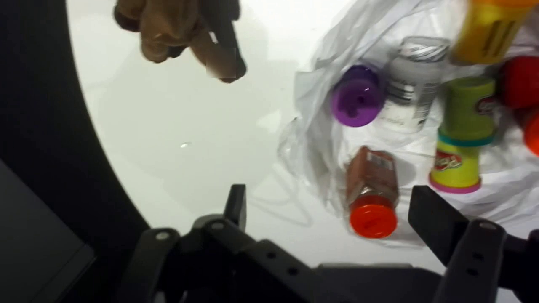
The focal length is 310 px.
Operator: How much is the width of the red-capped bottle at column 374, row 191 (meters)?
Robot: 0.053m
Operator: Hey, how wide's the purple container (meters)?
Robot: 0.048m
Operator: How far back from the lens is the yellow can at column 457, row 166 (meters)?
Robot: 0.314m
Operator: From the camera, how far is the orange-yellow can at column 484, row 35 (meters)?
Robot: 0.251m
